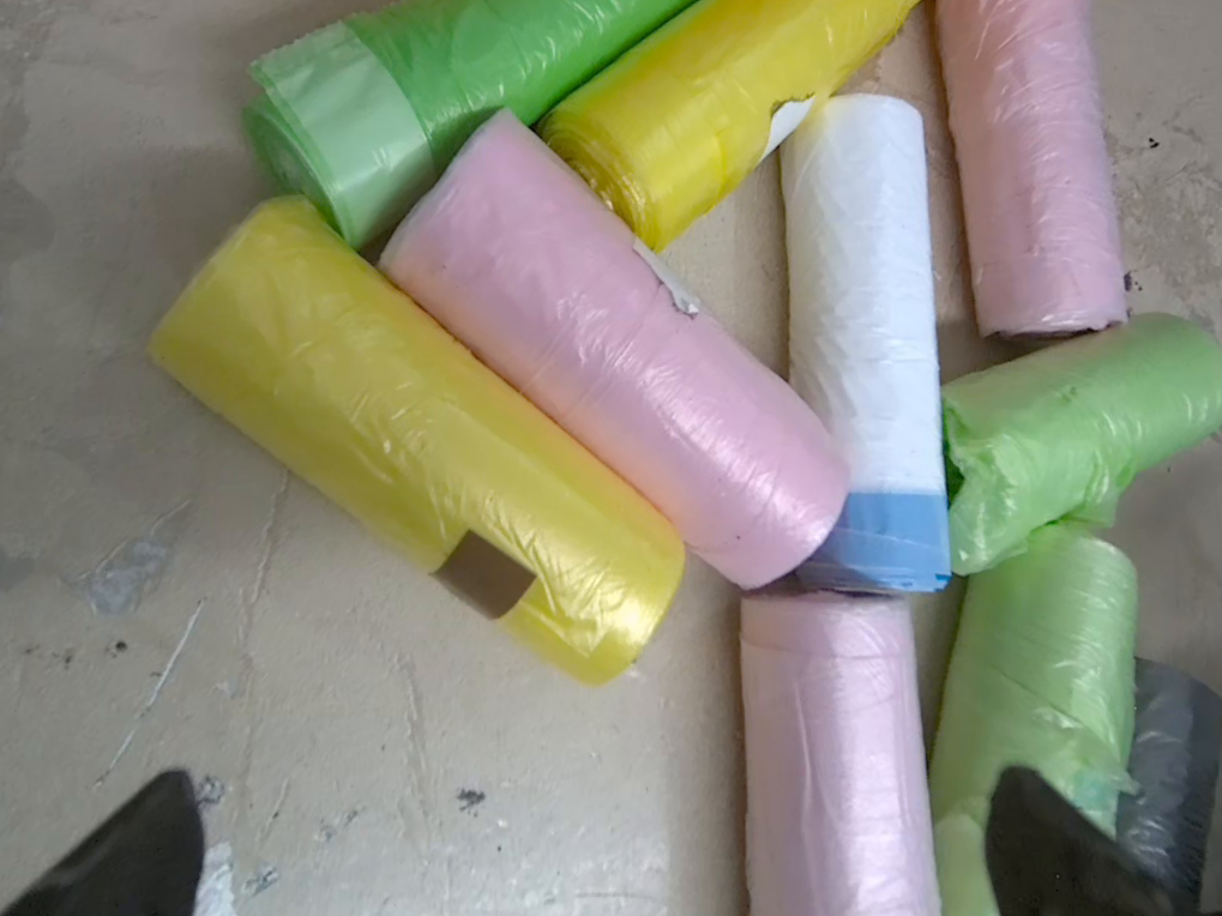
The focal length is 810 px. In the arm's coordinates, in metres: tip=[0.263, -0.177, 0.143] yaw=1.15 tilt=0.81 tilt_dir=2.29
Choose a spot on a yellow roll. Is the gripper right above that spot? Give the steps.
Yellow roll: pixel (419, 444)
Where the gripper would land: (401, 674)
Error right in the picture ≈ -0.006 m (measured parallel to the ground, though from here the point appears right of the landing spot)
Error up in the picture ≈ 0.049 m
Picture right, in the arm's axes = (cos(yaw), sin(yaw)) = (cos(1.15), sin(1.15)) = (0.408, 0.913)
Picture up, in the arm's axes = (-sin(yaw), cos(yaw)) = (-0.913, 0.408)
Move = error right × picture right + error up × picture up = -0.006 × (0.408, 0.913) + 0.049 × (-0.913, 0.408) = (-0.047, 0.015) m
Target = tip + move = (0.263, -0.177) + (-0.047, 0.015) = (0.216, -0.162) m
Distance to move = √((-0.047)² + 0.015²) = 0.049 m
Lined up (within 0.02 m)? 0.049 ≥ 0.02, so no
